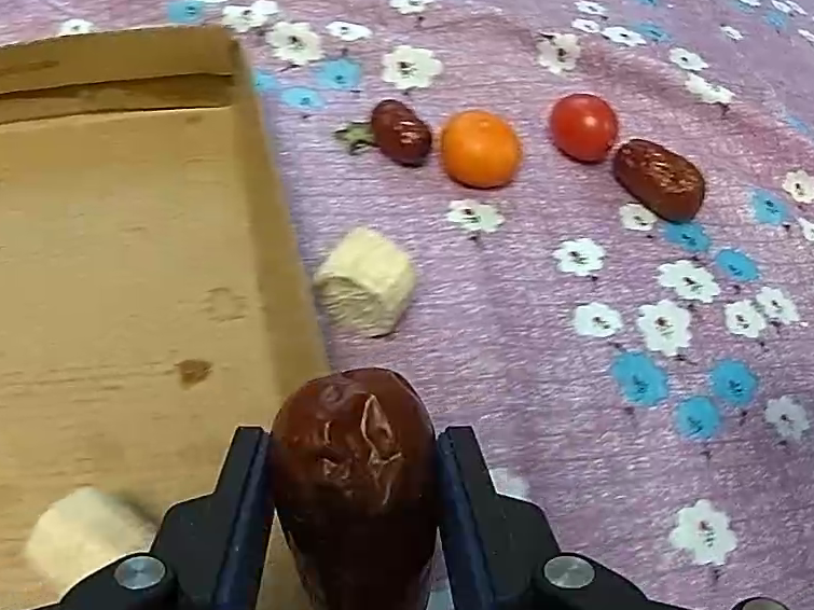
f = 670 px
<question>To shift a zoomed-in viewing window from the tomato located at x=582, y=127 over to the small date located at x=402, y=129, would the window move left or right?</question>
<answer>left</answer>
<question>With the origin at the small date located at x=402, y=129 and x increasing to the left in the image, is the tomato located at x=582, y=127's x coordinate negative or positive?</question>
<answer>negative</answer>
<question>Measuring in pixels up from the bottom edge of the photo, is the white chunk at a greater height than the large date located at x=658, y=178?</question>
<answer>no</answer>
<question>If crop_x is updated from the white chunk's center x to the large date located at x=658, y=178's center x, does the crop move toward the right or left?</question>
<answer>right</answer>
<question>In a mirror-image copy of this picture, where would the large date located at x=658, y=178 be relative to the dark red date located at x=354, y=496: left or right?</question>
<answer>left</answer>
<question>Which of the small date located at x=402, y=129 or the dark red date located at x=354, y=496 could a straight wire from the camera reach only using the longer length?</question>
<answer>the small date</answer>
